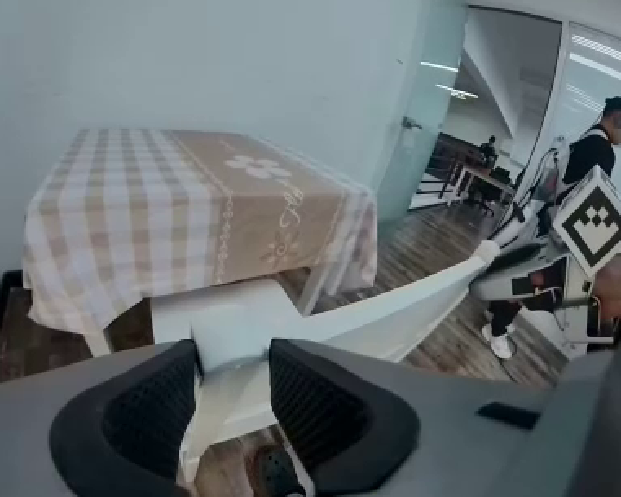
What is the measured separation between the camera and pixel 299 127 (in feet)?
4.071

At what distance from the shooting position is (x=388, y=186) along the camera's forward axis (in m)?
2.021

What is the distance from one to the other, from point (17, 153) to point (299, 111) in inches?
51.06

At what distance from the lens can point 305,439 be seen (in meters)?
0.095

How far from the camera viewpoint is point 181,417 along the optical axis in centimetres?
9.1

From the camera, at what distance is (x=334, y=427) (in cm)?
8.1

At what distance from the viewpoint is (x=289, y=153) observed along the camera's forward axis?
84.4 cm

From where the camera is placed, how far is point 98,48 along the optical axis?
17.96 inches

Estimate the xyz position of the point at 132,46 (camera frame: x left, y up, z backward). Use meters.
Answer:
(0.573, 0.715, -0.534)

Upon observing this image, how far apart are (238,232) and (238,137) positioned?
583 millimetres

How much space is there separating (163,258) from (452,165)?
4641mm

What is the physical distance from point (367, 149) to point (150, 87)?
1.480m

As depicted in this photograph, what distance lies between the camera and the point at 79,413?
0.042m

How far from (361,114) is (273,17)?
0.858 metres

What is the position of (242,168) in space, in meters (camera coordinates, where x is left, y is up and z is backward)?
(0.162, 0.197, -0.566)

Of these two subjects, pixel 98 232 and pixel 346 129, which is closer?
pixel 98 232

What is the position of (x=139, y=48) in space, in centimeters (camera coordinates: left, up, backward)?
(55.7, 71.6, -55.2)

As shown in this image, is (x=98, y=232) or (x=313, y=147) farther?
(x=313, y=147)

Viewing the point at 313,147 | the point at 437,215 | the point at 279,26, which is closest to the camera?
the point at 279,26

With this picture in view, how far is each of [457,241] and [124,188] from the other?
3.352m

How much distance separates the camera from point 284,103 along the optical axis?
109.8 centimetres

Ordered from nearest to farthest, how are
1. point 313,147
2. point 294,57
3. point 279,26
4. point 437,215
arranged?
point 279,26, point 294,57, point 313,147, point 437,215

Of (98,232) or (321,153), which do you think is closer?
(98,232)
